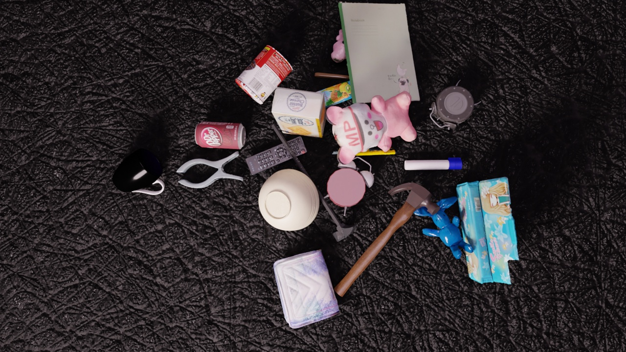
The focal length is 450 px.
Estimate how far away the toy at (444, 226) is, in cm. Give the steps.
Edge pixels: (437, 201), (459, 258)
Actual size parallel to the image plane ≈ 14.2 cm
Size in the image = √((459 − 437)² + (258 − 201)²) = 61 px
Distance from the camera = focal length × actual size / size in the image = 450 × 14.2 / 61 = 104.8 cm
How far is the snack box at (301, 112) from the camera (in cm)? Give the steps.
Edge pixels: (271, 112), (325, 112)
Actual size parallel to the image plane ≈ 12.4 cm
Size in the image = 325 − 271 = 54 px
Distance from the camera = focal length × actual size / size in the image = 450 × 12.4 / 54 = 103.3 cm
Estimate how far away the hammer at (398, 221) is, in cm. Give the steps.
Edge pixels: (334, 290), (432, 201)
Actual size parallel to the image plane ≈ 31.3 cm
Size in the image = √((432 − 334)² + (290 − 201)²) = 132 px
Distance from the camera = focal length × actual size / size in the image = 450 × 31.3 / 132 = 106.7 cm
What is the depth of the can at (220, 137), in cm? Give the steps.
Edge pixels: (194, 134), (246, 136)
Actual size parallel to the image plane ≈ 12.7 cm
Size in the image = √((246 − 194)² + (136 − 134)²) = 52 px
Distance from the camera = focal length × actual size / size in the image = 450 × 12.7 / 52 = 109.9 cm
